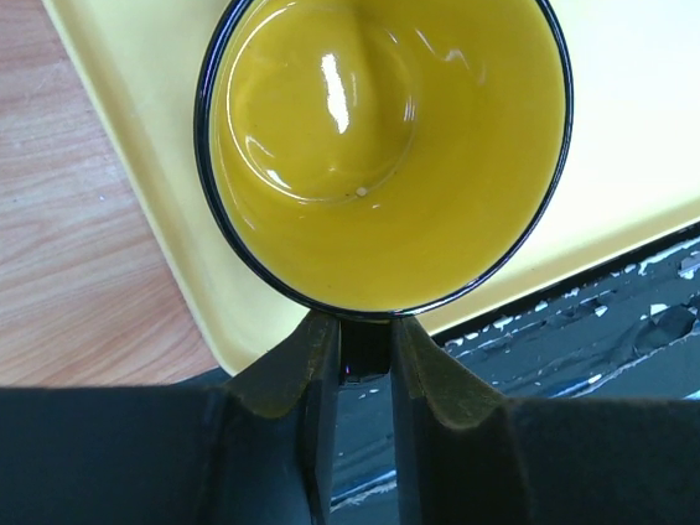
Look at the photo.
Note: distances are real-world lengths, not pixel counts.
Between the spot at (325, 411) and the spot at (171, 99), what's the distance? Use a full sentence. -> The segment joining the spot at (325, 411) and the spot at (171, 99) has a length of 0.132 m.
Let me know whether the spot at (255, 88) is farther from the camera than 0.3 m. (Y/N) -> N.
the spot at (670, 263) further from lens than the spot at (171, 99)
(Y/N) -> Y.
Which sits in front relative to the camera, the spot at (388, 256) or the spot at (92, 328)? Use a full sentence. -> Of the spot at (92, 328) and the spot at (388, 256), the one nearer the lens is the spot at (388, 256).
From this vantage point, how far off is the spot at (185, 332)? Use a full sentence. -> From the look of it, the spot at (185, 332) is 0.200 m from the camera.
The spot at (325, 411) is less than 0.1 m from camera, true? (Y/N) -> Y.
What's the distance between the spot at (388, 256) and the spot at (92, 328)? Use a full sentence. -> The distance separating the spot at (388, 256) and the spot at (92, 328) is roughly 0.121 m.
